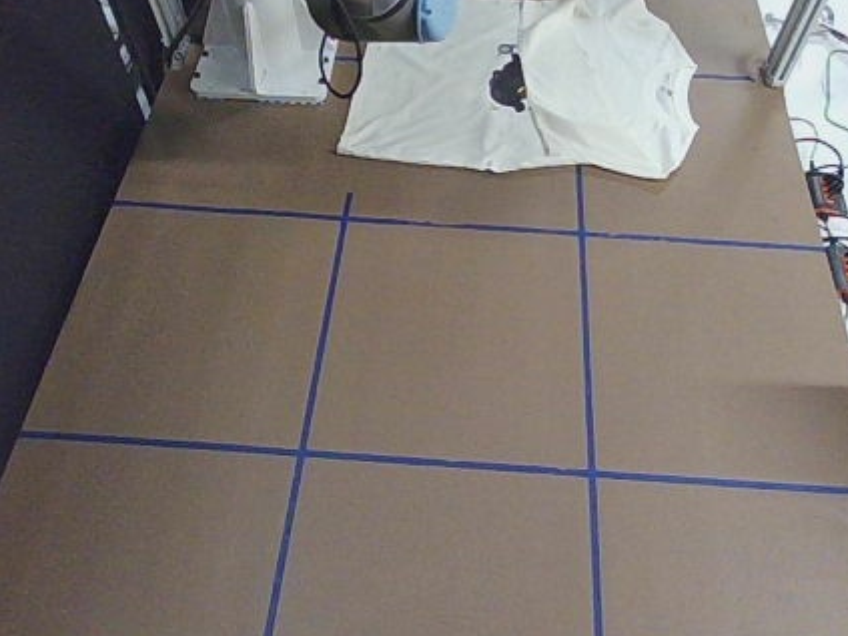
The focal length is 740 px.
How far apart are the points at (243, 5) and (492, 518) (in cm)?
95.4
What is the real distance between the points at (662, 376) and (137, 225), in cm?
87.7
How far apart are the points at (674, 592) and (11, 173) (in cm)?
104.6
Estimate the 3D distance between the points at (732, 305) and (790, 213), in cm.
22.9
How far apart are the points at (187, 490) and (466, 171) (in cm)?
67.9
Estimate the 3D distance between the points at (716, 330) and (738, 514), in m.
0.28
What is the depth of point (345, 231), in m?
1.24
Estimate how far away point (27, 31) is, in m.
1.04
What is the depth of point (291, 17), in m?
1.37
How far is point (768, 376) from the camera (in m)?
1.09
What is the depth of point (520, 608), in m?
0.91
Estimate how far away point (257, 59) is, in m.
1.39
